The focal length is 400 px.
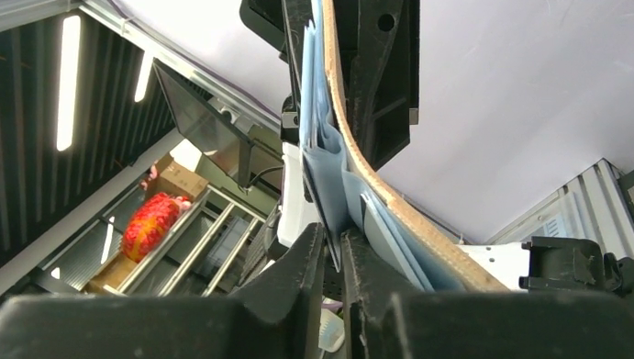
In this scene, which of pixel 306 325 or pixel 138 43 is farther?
pixel 138 43

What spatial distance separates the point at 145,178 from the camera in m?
4.346

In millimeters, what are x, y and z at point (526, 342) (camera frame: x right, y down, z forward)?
(17, 13, 31)

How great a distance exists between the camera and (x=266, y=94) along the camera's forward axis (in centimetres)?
75.2

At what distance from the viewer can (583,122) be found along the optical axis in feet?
1.949

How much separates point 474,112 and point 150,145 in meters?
4.428

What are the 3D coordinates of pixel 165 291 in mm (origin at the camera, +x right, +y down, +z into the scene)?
(-1380, 1026, 3693)

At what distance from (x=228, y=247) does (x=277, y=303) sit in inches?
165.65

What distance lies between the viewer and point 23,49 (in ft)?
7.727

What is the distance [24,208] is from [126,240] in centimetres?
77.9

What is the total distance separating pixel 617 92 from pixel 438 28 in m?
0.277

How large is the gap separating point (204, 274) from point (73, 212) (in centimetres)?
137.0

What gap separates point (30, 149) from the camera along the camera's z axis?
2884mm

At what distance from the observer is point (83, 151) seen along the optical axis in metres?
3.584

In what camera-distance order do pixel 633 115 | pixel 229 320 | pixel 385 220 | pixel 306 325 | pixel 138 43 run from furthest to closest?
pixel 138 43
pixel 633 115
pixel 385 220
pixel 306 325
pixel 229 320

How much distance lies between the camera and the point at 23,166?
2.926m

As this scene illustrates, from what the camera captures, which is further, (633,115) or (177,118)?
(177,118)

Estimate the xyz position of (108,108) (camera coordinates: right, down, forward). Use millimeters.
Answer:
(-1825, -621, 3579)

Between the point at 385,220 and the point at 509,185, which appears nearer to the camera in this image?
the point at 385,220

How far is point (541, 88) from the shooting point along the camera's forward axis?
586 millimetres

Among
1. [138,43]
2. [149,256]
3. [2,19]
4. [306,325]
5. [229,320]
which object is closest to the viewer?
[229,320]

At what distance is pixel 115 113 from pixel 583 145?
12.677ft

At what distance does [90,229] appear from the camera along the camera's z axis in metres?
4.004
